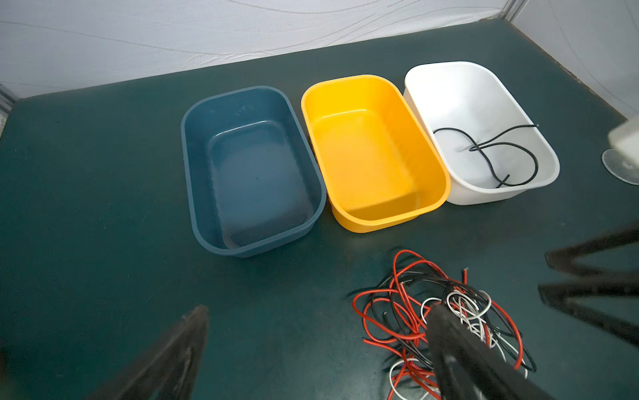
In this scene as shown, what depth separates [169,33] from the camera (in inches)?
16.06

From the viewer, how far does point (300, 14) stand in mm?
463

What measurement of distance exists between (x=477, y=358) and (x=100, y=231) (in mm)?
437

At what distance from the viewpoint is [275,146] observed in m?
0.386

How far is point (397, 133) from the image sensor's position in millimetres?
376

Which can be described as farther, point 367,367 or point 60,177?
point 60,177

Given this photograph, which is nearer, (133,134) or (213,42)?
(133,134)

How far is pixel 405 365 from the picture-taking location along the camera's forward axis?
248mm

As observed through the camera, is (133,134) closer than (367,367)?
No

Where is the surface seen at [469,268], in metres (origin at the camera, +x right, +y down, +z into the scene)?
(0.208, 0.095, 0.303)

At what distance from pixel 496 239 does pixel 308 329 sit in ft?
0.949

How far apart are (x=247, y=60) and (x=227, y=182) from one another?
300 mm

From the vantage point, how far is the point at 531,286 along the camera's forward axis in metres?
0.293

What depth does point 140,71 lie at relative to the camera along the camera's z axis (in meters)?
0.440

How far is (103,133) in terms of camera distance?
39.9 cm

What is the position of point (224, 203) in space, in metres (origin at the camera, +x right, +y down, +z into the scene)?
(-0.138, 0.014, 0.337)

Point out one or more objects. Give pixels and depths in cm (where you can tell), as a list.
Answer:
- yellow bin (380, 220)
- white bin (484, 199): 31.4 cm
- blue bin (255, 247): 24.8 cm

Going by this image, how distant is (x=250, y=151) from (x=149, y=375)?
34.4cm
